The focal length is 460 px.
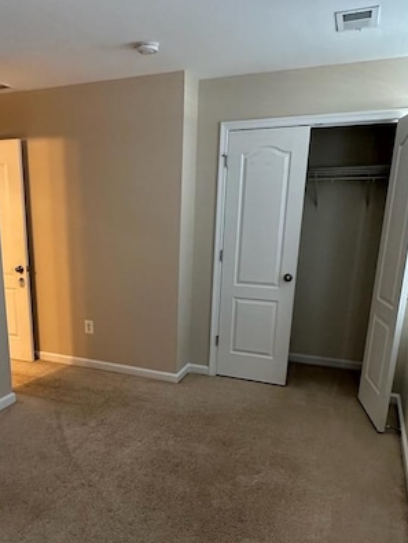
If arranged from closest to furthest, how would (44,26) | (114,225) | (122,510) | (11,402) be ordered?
(122,510) < (44,26) < (11,402) < (114,225)

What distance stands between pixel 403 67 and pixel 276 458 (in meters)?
2.75

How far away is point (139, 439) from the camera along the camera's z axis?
2922 millimetres

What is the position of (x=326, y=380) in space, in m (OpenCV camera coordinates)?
(1.05, 1.02, 4.22)

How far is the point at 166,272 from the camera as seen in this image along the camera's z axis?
3869mm

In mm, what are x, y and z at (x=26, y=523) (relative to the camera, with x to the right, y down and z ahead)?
(-873, 1247, 2005)

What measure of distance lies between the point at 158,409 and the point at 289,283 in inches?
59.1

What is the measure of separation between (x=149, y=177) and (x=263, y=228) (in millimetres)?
1011

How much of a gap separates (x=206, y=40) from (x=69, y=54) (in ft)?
2.91

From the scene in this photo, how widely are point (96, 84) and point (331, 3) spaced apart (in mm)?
1961

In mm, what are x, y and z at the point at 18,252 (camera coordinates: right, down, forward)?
(-1759, -147, 4178)

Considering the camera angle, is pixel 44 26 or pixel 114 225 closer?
pixel 44 26

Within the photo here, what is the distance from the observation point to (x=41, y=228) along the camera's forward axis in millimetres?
4165

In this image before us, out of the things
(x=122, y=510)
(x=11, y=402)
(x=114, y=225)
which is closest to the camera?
(x=122, y=510)

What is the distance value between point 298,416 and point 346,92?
2349mm

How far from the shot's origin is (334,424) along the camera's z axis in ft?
10.9

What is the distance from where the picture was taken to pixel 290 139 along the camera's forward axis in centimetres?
385

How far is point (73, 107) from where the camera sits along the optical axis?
394 cm

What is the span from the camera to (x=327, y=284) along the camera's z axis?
180 inches

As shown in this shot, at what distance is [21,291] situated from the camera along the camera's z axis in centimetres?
425

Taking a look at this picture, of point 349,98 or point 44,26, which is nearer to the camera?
point 44,26

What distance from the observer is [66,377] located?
156 inches

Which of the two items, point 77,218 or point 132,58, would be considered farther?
point 77,218
